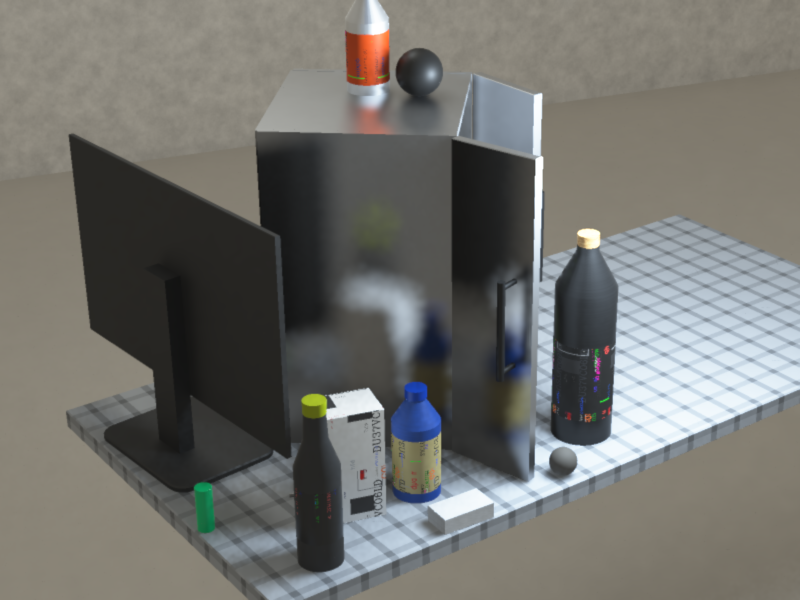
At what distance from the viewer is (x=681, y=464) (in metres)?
3.568

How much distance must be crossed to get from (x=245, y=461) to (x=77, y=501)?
139.7 cm

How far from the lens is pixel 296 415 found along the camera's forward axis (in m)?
2.226

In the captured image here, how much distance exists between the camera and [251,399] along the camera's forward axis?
2052 mm

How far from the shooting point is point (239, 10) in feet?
17.532

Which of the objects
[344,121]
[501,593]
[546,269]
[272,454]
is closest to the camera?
[344,121]

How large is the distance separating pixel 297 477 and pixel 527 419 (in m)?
0.356

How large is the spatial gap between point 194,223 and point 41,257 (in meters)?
2.780

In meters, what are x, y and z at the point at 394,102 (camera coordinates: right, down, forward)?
(-0.008, -0.272, 2.147)

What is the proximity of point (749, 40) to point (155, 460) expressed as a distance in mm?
4489

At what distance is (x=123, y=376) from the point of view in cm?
399.7

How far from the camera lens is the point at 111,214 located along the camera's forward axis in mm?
2211

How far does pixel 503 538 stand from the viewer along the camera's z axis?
331.0 centimetres

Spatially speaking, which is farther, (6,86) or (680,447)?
(6,86)

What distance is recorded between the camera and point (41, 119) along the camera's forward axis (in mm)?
5248

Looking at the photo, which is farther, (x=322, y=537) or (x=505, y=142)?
(x=505, y=142)

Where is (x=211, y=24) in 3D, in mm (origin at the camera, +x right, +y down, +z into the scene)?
(-645, -943, 5328)
